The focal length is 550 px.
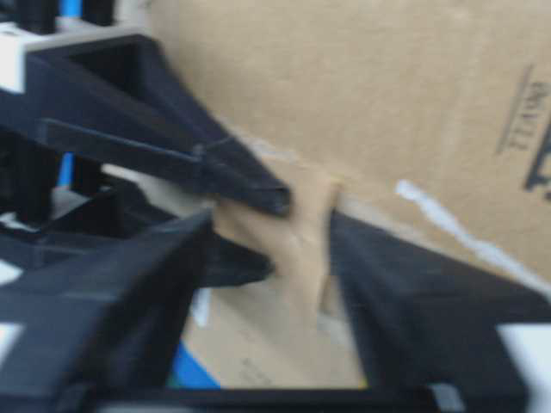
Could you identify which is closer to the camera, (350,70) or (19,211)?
(350,70)

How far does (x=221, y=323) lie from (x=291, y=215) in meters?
0.071

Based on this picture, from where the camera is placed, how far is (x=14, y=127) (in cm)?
14.8

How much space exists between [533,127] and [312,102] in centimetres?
5.9

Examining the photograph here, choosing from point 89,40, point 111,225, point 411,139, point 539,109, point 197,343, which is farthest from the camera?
point 197,343

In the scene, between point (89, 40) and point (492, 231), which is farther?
point (89, 40)

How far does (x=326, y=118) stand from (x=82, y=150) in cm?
6.7

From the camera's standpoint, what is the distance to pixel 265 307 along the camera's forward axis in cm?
19.4

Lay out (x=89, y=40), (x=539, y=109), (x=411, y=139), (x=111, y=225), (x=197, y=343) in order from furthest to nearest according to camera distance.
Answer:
(x=197, y=343), (x=111, y=225), (x=89, y=40), (x=411, y=139), (x=539, y=109)

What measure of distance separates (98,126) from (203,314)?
10.6cm

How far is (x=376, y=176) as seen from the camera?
0.469 ft

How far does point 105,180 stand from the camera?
203mm

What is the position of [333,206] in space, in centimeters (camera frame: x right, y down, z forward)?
(1.9, 0.1, 15.7)

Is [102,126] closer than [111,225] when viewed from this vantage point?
Yes

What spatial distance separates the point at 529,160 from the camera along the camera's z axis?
11.4 centimetres

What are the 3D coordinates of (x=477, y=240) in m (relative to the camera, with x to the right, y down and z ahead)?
(0.049, 0.009, 0.128)

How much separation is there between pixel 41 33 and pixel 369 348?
0.391ft

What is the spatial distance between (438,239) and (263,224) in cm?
6.1

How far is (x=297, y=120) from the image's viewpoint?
157 mm

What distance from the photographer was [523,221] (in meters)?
0.119

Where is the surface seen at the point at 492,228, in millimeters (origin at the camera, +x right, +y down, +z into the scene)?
(52, 6, 125)

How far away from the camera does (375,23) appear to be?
0.130 metres

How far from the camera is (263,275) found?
6.81 inches
